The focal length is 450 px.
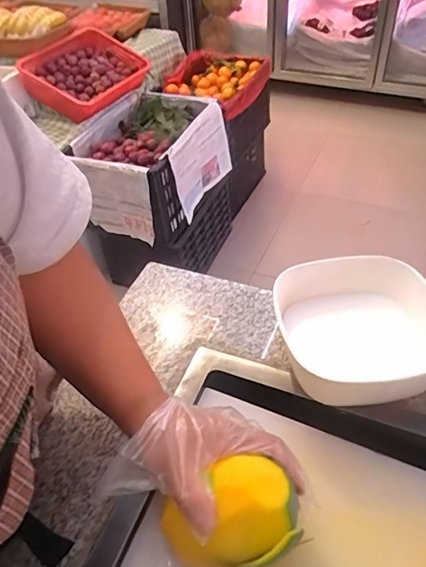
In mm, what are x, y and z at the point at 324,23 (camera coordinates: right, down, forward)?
(593, -1390, 2373)

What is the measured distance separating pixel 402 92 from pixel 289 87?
64.1cm

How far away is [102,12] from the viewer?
5.804ft

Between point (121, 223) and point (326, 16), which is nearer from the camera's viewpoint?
point (121, 223)

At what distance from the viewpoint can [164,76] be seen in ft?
5.616

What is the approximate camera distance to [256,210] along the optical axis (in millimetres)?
2237

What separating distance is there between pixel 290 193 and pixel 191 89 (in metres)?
0.735

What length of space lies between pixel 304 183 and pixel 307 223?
0.254 meters

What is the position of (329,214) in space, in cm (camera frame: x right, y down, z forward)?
(54.7, -32.6, 209.8)

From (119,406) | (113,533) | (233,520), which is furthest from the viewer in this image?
(113,533)

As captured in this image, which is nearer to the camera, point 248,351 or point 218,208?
point 248,351

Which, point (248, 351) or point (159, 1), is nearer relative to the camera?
point (248, 351)

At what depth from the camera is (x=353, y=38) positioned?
2.363 m

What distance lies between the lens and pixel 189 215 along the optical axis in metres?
1.506

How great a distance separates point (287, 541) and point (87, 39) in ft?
5.505

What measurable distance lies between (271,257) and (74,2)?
1377 millimetres

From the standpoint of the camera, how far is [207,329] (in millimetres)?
540

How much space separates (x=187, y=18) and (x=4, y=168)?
2432 mm

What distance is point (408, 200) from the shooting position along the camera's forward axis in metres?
2.161

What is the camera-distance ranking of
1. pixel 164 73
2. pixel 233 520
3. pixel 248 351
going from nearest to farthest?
pixel 233 520 → pixel 248 351 → pixel 164 73

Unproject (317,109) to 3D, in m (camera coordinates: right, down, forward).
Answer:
(0.608, -1.013, 2.593)

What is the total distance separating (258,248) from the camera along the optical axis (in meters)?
2.196

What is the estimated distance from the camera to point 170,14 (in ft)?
7.401
